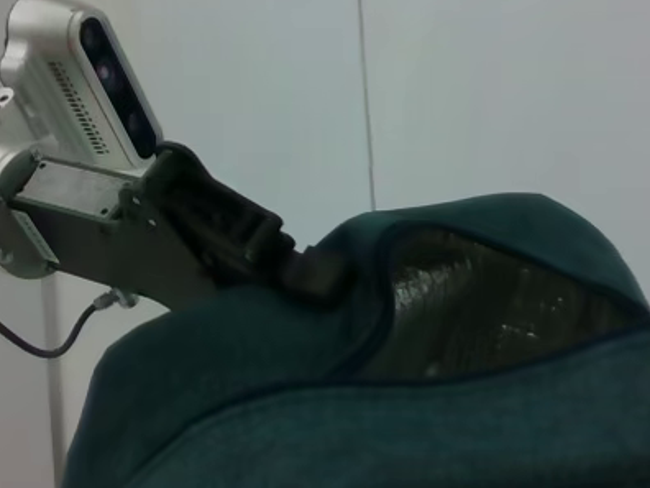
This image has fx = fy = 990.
From the camera's viewpoint, the farther of the spot at pixel (x=253, y=17) and the spot at pixel (x=462, y=191) is the spot at pixel (x=253, y=17).
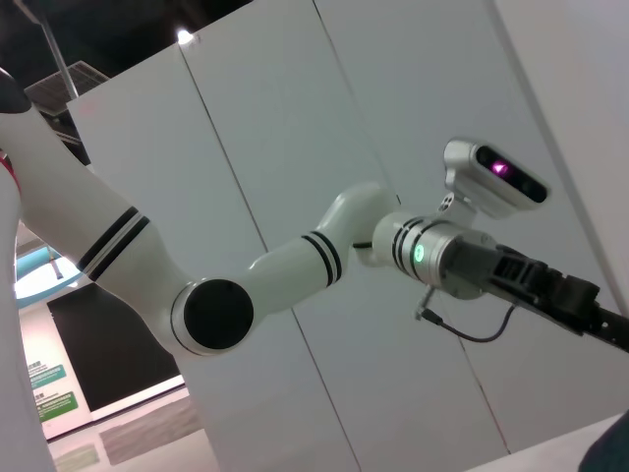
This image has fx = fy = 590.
From the camera's viewpoint, the farther of the spot at pixel (x=151, y=48) and the spot at pixel (x=559, y=180) is the spot at pixel (x=151, y=48).
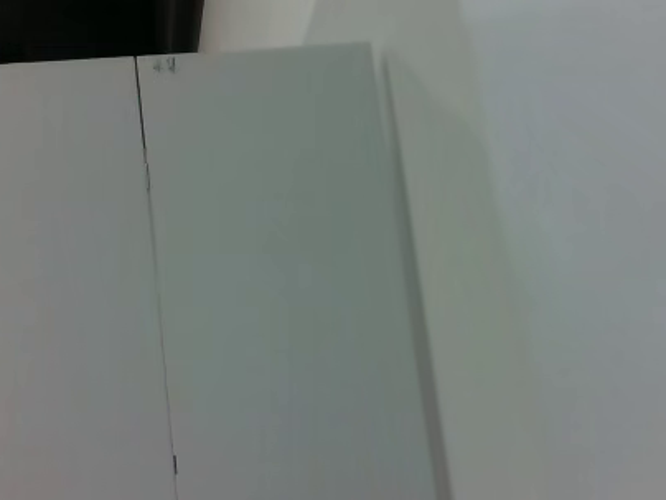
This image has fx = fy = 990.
From the camera's viewpoint, the farther of the spot at pixel (x=122, y=174) and the spot at pixel (x=304, y=18) is the spot at pixel (x=304, y=18).
